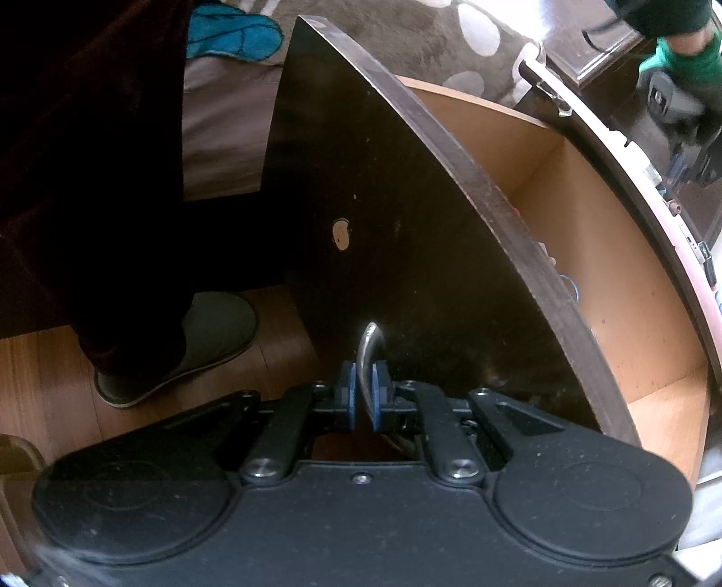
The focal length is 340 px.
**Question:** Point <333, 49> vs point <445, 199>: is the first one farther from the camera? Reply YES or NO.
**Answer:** YES.

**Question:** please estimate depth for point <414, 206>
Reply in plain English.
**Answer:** Close to 4.5 in.

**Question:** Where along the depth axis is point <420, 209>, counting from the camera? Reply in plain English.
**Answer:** 4.4 in, roughly.

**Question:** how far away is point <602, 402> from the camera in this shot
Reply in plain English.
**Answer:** Estimated at 2.8 in.

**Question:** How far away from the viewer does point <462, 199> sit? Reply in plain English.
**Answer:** Roughly 3.7 in from the viewpoint.

